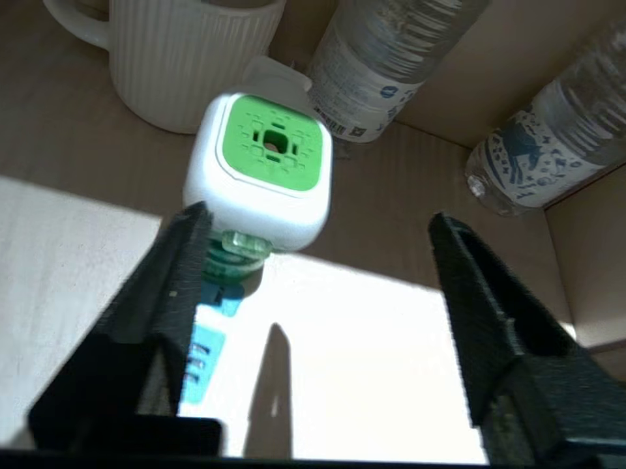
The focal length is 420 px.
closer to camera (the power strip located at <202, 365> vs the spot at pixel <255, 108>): spot at pixel <255, 108>
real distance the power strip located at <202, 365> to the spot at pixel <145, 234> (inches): 3
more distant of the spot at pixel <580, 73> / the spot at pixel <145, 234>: spot at pixel <580, 73>
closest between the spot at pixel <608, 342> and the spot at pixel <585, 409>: spot at pixel <585, 409>
